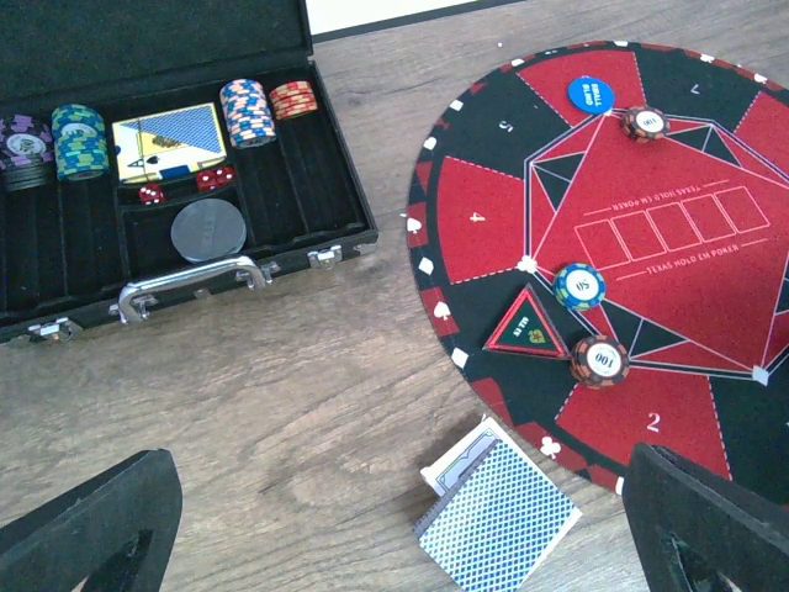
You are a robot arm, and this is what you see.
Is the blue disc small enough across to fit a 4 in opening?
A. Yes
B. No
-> A
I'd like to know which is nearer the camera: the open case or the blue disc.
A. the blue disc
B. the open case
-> B
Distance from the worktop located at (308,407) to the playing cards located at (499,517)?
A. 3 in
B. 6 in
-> B
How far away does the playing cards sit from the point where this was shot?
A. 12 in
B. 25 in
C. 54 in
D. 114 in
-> A
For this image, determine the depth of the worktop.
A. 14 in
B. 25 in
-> A
